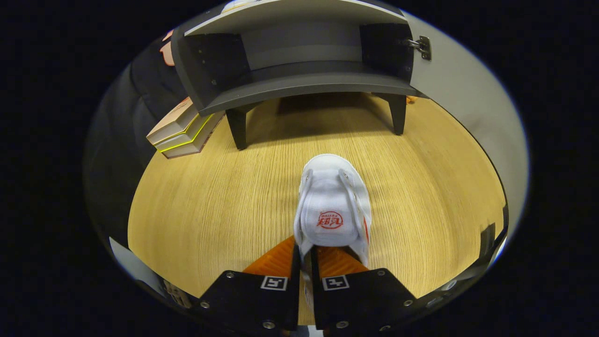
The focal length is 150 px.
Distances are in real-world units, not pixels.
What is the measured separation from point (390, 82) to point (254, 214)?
297mm

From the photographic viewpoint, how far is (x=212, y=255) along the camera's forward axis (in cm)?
15.4

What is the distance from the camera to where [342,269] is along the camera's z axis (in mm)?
81

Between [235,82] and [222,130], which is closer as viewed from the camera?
[235,82]

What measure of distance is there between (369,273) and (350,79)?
24.4cm

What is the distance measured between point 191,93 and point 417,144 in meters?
0.387

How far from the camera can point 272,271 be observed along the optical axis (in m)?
0.081

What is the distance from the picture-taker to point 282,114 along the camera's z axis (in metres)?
0.332

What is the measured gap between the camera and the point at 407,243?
0.444 ft

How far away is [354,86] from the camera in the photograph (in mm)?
161

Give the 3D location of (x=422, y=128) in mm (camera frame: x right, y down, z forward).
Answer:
(267, -119, 253)

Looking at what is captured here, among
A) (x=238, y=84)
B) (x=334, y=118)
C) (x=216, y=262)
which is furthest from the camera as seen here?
(x=334, y=118)

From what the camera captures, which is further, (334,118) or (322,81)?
(334,118)

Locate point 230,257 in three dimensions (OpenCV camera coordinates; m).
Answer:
(-0.093, 0.120, 0.152)

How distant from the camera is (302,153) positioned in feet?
0.793

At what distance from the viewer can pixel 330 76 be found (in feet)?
0.596

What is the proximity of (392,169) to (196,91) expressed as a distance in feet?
1.035
